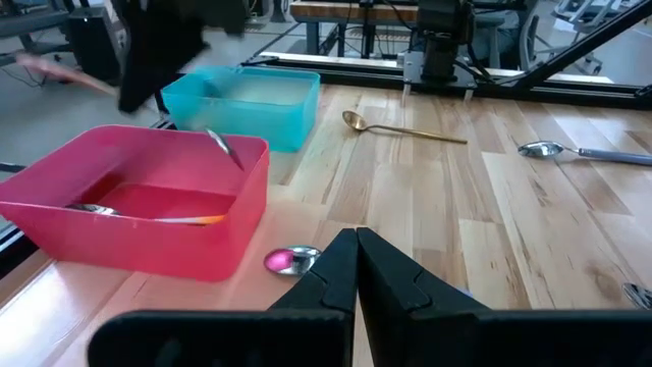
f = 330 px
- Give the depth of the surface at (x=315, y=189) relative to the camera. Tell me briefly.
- Looks like 14.3in.
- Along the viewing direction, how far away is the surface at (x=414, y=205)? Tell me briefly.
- Estimated at 13.5in.
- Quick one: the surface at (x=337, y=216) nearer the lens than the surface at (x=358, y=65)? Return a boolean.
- True
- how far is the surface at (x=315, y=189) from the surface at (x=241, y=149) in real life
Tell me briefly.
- Looks like 3.8in.
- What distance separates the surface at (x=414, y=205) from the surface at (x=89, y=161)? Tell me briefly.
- They're about 12.8in apart.
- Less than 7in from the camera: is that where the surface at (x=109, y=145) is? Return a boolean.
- False
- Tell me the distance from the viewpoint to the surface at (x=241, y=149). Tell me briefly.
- Maybe 11.9in.
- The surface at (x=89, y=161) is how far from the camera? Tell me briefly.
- Its depth is about 12.6in.
